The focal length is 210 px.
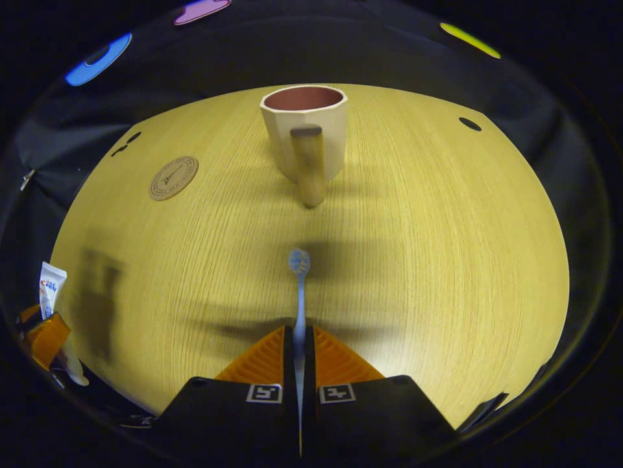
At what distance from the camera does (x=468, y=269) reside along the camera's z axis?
0.163m

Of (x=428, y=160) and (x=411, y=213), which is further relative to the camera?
(x=428, y=160)

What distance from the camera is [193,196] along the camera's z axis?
0.228 metres

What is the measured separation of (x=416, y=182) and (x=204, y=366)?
31.1cm

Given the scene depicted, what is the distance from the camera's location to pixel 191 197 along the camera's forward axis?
22.7 cm

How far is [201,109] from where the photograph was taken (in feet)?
1.212

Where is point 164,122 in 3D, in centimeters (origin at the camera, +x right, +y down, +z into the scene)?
(-38.2, -34.5, 37.3)

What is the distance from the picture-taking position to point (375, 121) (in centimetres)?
28.0

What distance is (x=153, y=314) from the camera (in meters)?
0.159

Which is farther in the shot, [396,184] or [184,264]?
[396,184]

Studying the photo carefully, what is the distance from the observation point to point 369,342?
143 millimetres

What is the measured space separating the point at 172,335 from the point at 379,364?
19.5 centimetres

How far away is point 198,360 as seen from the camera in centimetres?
13.8

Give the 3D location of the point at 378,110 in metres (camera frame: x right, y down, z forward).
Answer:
(0.124, -0.249, 0.298)

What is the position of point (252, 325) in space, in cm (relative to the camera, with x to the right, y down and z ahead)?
(-4.9, 8.8, 15.5)

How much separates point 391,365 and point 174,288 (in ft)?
0.724

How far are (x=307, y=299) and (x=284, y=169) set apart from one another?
15.1cm

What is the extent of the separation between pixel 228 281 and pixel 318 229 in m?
0.100

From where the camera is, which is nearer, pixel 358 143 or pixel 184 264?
pixel 184 264

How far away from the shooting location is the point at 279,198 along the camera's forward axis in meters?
0.215

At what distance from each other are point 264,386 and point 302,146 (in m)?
0.149
